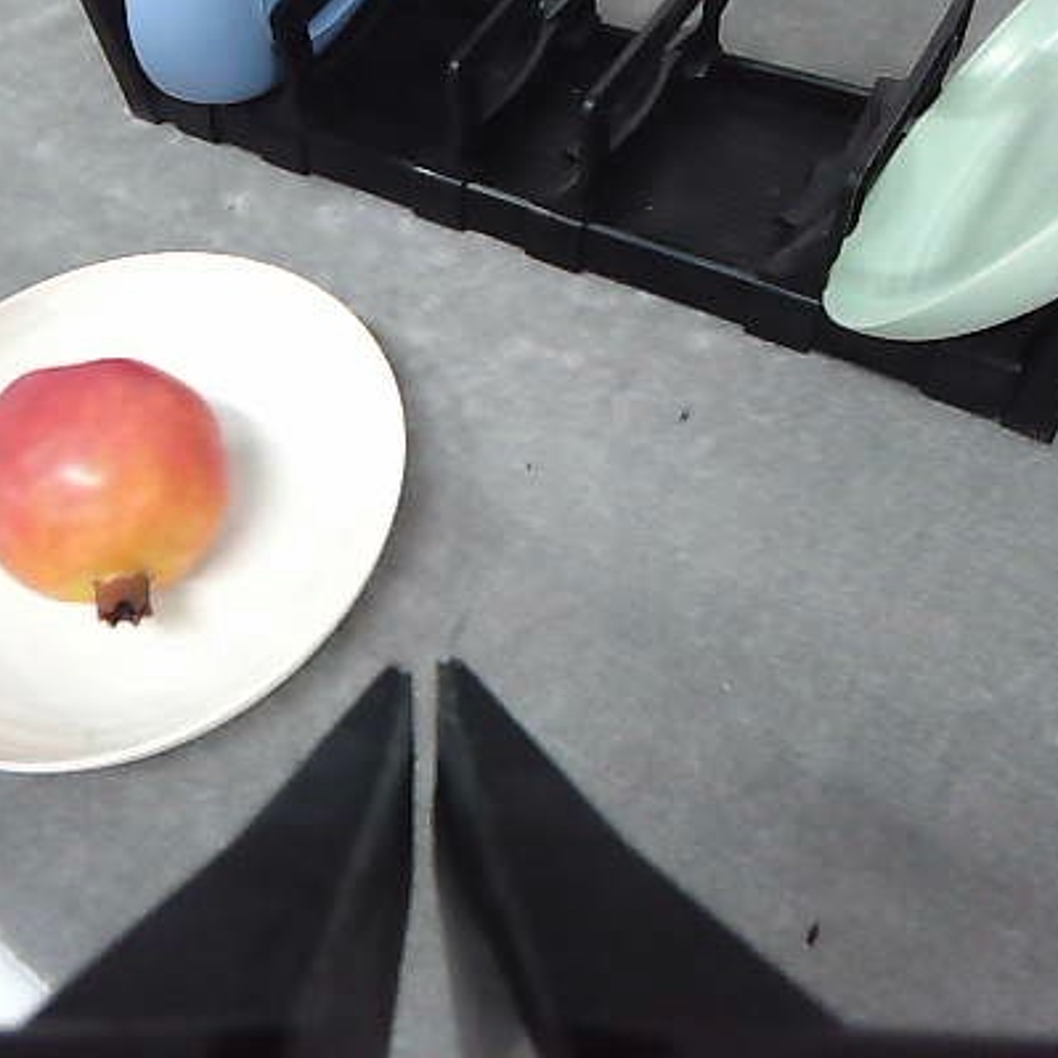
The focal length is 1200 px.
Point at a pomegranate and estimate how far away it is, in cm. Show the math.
Pixel: (96, 478)
Edge pixels: (52, 598), (146, 365)
Size in pixels = √((146 - 52)² + (598 - 365)²) = 251 px
Physical size ≈ 7.5 cm
Distance from the camera = focal length · physical size / size in pixels = 1200 · 7.5 / 251 = 35.9 cm
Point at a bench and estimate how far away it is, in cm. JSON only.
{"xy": [664, 555], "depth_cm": 38.1}
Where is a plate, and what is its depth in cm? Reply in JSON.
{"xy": [303, 383], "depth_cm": 43.2}
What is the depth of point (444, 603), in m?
0.384
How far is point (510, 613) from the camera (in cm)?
37.8
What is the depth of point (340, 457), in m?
0.412
